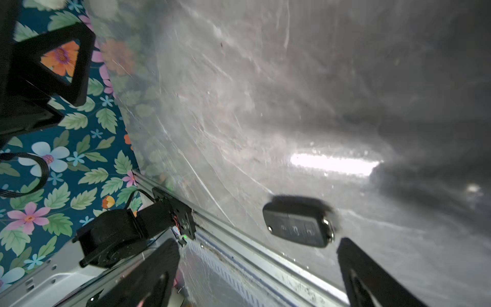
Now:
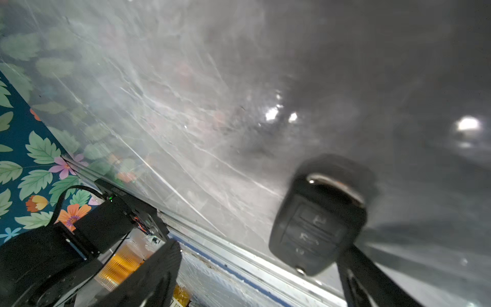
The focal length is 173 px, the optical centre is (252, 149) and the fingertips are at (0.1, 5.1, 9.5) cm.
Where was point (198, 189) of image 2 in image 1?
[222, 188]
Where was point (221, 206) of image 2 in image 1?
[234, 199]
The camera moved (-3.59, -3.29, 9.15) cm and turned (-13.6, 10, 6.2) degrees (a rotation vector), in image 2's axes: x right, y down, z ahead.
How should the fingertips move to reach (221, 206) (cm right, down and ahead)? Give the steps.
In image 1: (234, 199)
Lens distortion: small
With the camera's turn undone = (234, 199) rotated by (13.6, -10, -6.2) degrees = (207, 161)
Disparity in y = 161 - 206 = -45 px
Pixels from centre = 161 - 149 = 12 px
Depth = (focal length · move down - pixels from centre · move ahead) / disparity = (173 · (-3.29) - 12 · 9.15) / (-45) = (-569.17 - 109.8) / (-45) = -678.97 / (-45) = 15.1 cm
Right of the camera ≈ -2.7 cm
Down from the camera ≈ 4.6 cm
Offset = (right, down, depth) - fingertips = (-2.7, 4.6, 15.1) - (0.1, 5.1, 9.5) = (-2.8, -0.5, 5.6) cm
Would closing now pinch that exact spot? no
